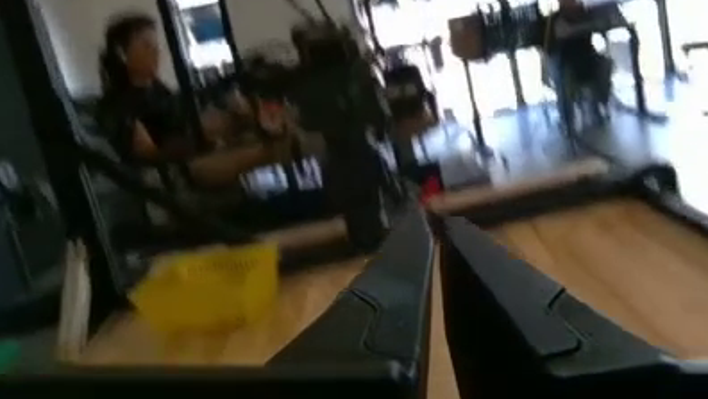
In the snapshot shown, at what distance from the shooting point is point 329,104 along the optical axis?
58.5 centimetres

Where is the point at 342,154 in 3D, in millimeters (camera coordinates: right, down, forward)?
(-14, -57, 742)

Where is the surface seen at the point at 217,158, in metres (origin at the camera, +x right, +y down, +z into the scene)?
(-0.445, -0.137, 1.937)

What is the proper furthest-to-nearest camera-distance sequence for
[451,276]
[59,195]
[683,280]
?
[59,195] → [683,280] → [451,276]

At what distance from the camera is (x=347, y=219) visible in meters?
0.79

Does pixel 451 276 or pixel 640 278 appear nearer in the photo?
pixel 451 276

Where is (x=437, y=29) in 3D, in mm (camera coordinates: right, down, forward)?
(594, -1208, 4042)

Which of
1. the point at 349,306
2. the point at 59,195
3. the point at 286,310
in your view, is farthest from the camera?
the point at 59,195

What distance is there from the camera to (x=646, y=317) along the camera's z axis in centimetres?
50.4

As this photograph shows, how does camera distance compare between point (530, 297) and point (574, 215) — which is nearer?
point (530, 297)

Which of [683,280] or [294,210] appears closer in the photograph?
[683,280]

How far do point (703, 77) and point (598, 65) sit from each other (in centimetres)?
84.2

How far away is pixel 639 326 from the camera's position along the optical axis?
49.6 centimetres

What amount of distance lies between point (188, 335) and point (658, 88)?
4.13 metres

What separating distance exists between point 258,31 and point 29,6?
2.93 meters

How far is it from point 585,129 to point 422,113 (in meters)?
3.51

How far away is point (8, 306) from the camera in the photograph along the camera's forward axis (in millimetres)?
862

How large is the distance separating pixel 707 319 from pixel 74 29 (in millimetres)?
3937

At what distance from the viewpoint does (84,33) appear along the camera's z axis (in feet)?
11.96

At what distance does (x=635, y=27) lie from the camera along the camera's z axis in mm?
3842

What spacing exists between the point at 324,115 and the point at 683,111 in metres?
4.00

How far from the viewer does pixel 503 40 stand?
3.75m

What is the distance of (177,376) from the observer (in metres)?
0.04
